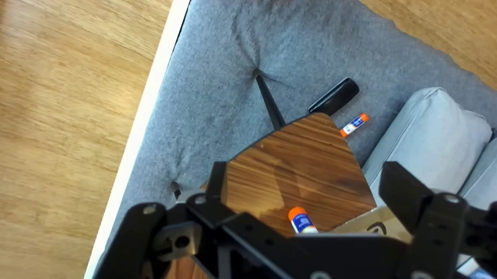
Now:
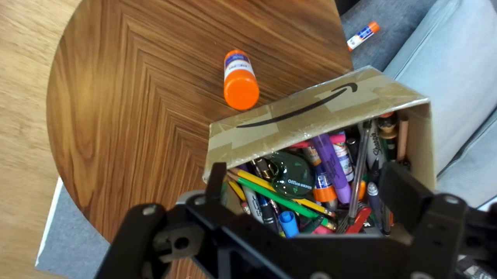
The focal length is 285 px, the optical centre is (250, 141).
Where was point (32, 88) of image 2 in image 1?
[49, 177]
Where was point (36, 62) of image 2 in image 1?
[54, 153]
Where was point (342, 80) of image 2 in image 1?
[371, 219]
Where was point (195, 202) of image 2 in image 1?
on the gripper
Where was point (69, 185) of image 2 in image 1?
out of view
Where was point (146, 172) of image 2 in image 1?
out of view
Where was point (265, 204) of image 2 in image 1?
out of view
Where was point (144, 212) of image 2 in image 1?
on the gripper
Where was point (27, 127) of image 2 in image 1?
[44, 214]
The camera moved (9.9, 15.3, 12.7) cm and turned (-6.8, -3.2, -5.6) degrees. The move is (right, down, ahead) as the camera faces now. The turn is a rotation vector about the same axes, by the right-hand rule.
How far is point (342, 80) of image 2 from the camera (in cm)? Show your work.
In image 1: (371, 219)
Lens distortion: small
With the camera's turn undone = (371, 219) rotated by (6.8, 3.2, 5.6) degrees = (380, 197)
Shift in y = 197 − 80 = 117 px
Pixels from centre = 197 − 141 = 56 px
Depth = (focal length × move down − pixels from centre × move ahead) / shift = (285 × 15.3 − 56 × 12.7) / 117 = (4360.5 − 711.2) / 117 = 3649.3 / 117 = 31.2 cm
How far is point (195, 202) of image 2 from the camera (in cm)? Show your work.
In image 1: it moves with the camera, so can't triangulate
Depth by eye ≈ 11.3 cm
